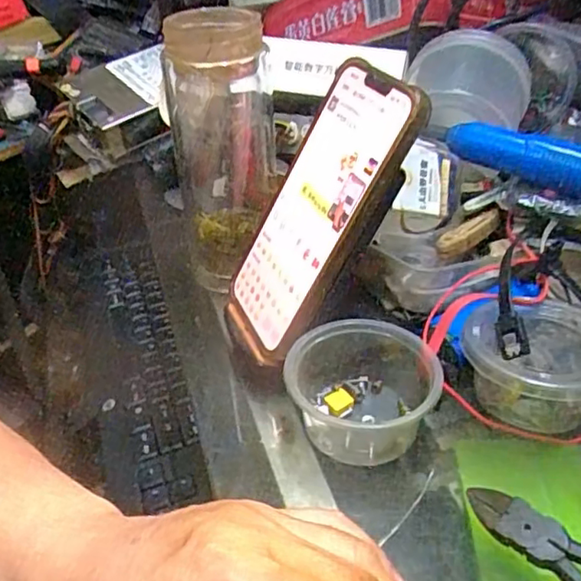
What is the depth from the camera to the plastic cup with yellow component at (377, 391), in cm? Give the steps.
Edge pixels: (283, 382), (443, 382)
Actual size parallel to the image plane ≈ 8.5 cm
Size in the image = 443 − 283 = 160 px
Focal length ≈ 610 px
Depth = focal length × actual size / size in the image = 610 × 8.5 / 160 = 32.4 cm
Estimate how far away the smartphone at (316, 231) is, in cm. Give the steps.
Edge pixels: (394, 78), (252, 358)
Actual size parallel to the image plane ≈ 17.6 cm
Size in the image = √((394 − 252)² + (358 − 78)²) = 314 px
Depth = focal length × actual size / size in the image = 610 × 17.6 / 314 = 34.2 cm
